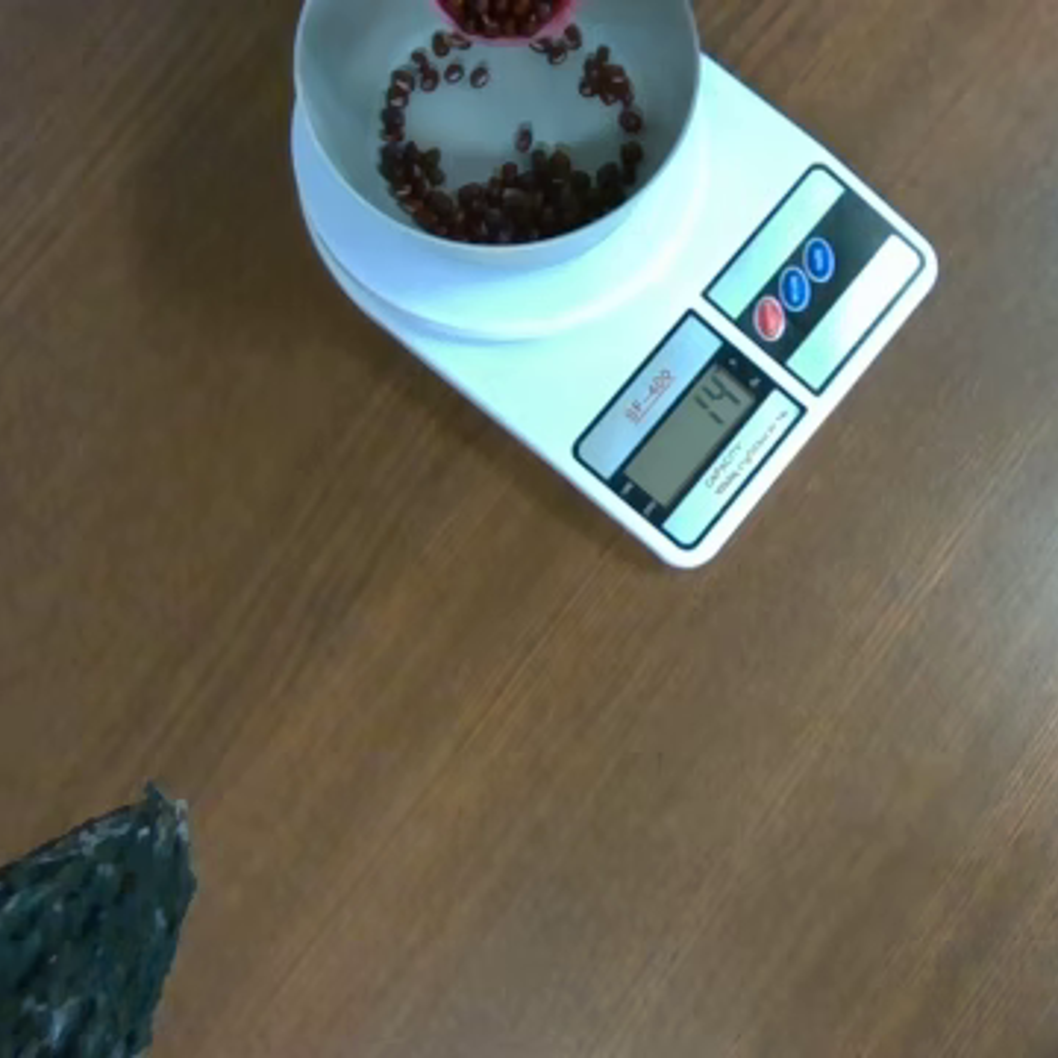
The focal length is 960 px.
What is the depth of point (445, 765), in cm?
33.9
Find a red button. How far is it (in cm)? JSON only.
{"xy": [768, 318], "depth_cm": 34.4}
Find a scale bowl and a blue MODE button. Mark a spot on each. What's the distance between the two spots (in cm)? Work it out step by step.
Scale bowl: pixel (342, 69), depth ≈ 30.1 cm
Blue MODE button: pixel (818, 260), depth ≈ 34.7 cm
Difference across the image ≈ 16.6 cm
Depth difference = 34.7 - 30.1 = 4.6 cm
Total distance = √(difference across the image² + depth difference²) = √(16.6² + 4.6²) = 17.2 cm
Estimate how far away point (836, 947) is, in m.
0.34
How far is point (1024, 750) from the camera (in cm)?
34.7
